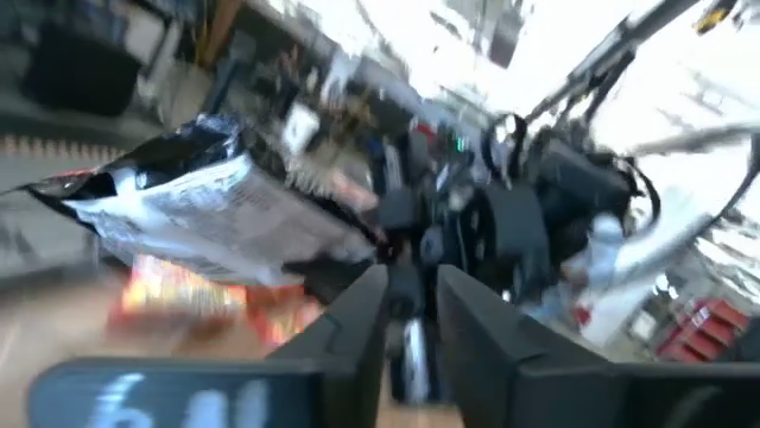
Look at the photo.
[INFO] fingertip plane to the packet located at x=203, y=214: 2.0 in
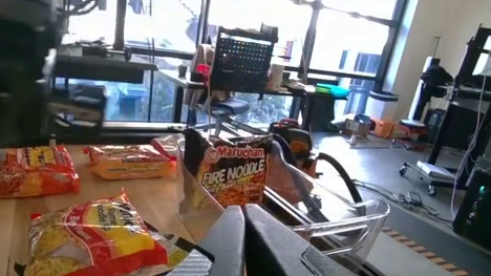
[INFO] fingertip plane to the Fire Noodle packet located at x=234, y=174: 14.2 in
